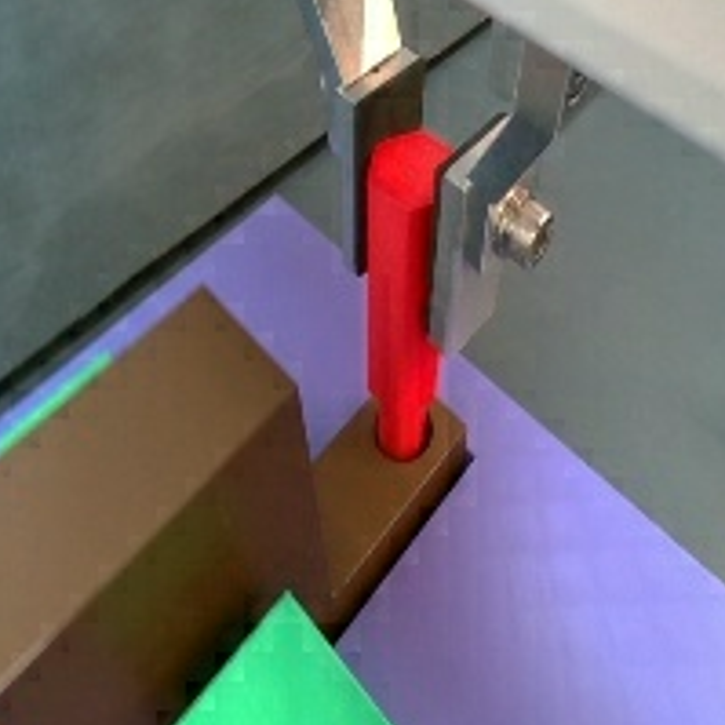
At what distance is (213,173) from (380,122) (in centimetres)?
21.6

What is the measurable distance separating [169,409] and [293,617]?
0.04m

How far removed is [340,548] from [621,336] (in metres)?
0.19

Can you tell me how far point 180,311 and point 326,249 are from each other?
13.7cm

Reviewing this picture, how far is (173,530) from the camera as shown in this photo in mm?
90

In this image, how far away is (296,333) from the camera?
0.719 feet

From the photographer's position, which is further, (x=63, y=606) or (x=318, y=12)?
(x=318, y=12)

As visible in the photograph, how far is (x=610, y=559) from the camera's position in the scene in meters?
0.17

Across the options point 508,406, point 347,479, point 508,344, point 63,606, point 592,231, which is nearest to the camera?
point 63,606

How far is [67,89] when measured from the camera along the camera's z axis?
0.30 meters

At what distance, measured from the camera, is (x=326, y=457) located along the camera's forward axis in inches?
7.01

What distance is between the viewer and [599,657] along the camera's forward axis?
0.15m

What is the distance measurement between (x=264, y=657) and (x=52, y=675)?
35mm

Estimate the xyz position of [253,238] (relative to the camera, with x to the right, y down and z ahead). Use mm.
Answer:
(-47, -40, 247)

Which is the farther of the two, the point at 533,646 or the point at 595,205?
the point at 595,205

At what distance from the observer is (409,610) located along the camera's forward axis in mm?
163

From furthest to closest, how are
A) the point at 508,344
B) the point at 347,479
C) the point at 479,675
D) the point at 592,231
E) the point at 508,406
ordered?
the point at 592,231
the point at 508,344
the point at 508,406
the point at 347,479
the point at 479,675

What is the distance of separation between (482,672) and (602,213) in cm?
24.5

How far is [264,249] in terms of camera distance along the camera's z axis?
244mm

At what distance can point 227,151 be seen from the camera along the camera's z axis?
33.6cm

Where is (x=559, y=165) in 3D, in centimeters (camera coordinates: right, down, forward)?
(12.3, -9.2, 35.5)

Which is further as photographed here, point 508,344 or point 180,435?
point 508,344

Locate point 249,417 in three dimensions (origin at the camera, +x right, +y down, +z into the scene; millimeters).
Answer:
(-19, 7, 98)
